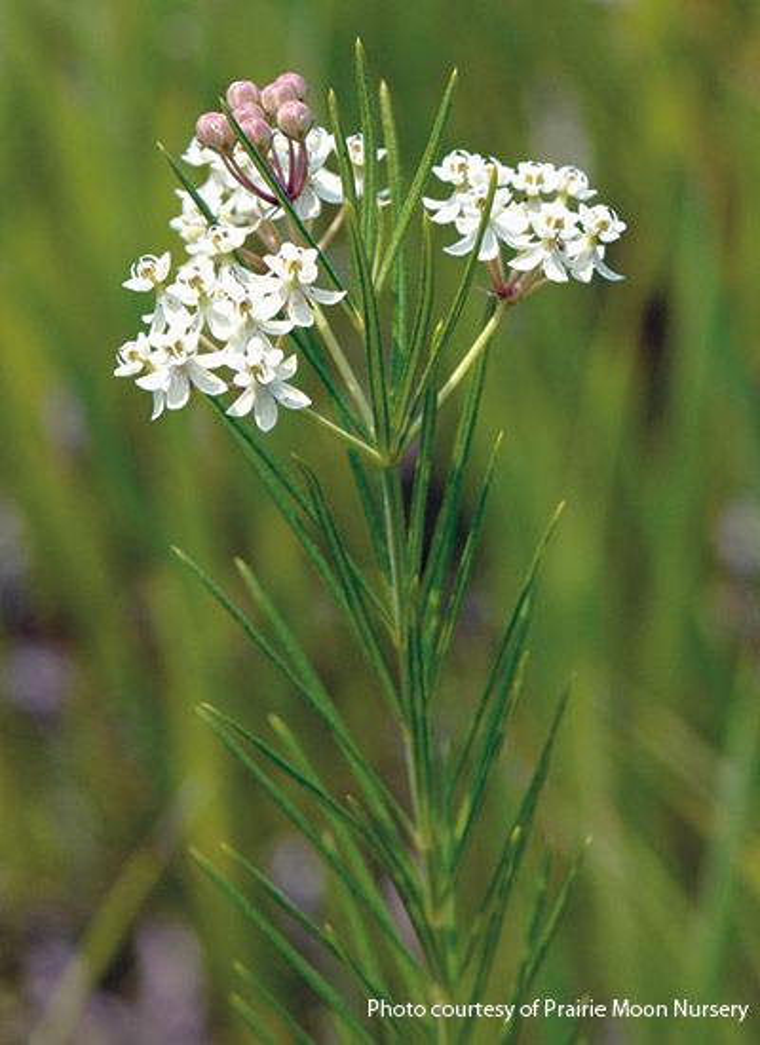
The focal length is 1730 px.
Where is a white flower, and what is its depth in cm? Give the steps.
Location: (181, 369)
Edge pixels: (152, 418), (198, 323)
Size in the image = sqrt((198 - 152)^2 + (418 - 323)^2) = 106 px
Real size ≈ 1.2 cm
Distance = focal length * real size / size in the image = 1730 * 1.2 / 106 = 19.6 cm
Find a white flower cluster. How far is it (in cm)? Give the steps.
Location: (223, 325)
Edge pixels: (116, 375), (316, 278)
Size in the image = sqrt((316 - 116)^2 + (375 - 278)^2) = 222 px
Real size ≈ 2.4 cm
Distance = focal length * real size / size in the image = 1730 * 2.4 / 222 = 18.7 cm
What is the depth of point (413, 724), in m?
0.21
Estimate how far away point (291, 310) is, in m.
0.18
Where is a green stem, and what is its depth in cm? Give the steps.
Location: (462, 367)
Edge pixels: (403, 449), (508, 303)
Size in the image = sqrt((508 - 403)^2 + (449 - 303)^2) = 180 px
Real size ≈ 2.0 cm
Distance = focal length * real size / size in the image = 1730 * 2.0 / 180 = 19.2 cm
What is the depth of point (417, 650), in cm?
20.2
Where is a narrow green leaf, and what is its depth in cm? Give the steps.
Location: (403, 253)
Edge pixels: (384, 82), (396, 394)
Size in the image = sqrt((396 - 384)^2 + (394 - 82)^2) = 312 px
Real size ≈ 3.6 cm
Distance = focal length * real size / size in the image = 1730 * 3.6 / 312 = 20.0 cm
